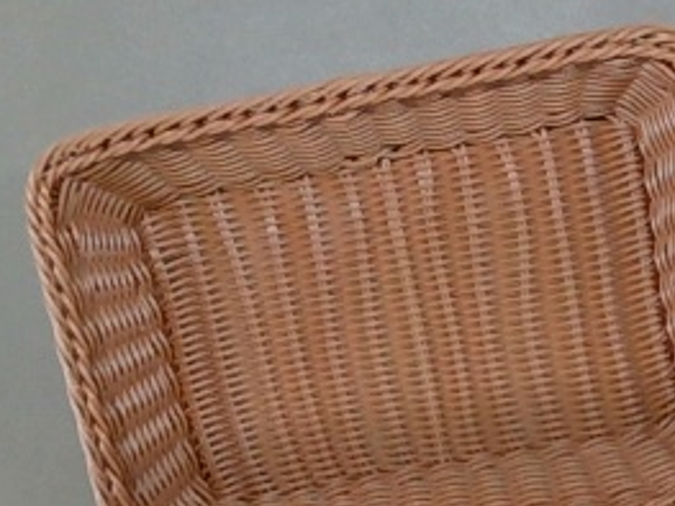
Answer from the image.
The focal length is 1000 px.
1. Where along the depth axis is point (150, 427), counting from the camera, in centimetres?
53.4 centimeters
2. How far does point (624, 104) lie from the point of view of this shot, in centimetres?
50.8 centimeters
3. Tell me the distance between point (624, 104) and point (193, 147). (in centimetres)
21.9 centimeters
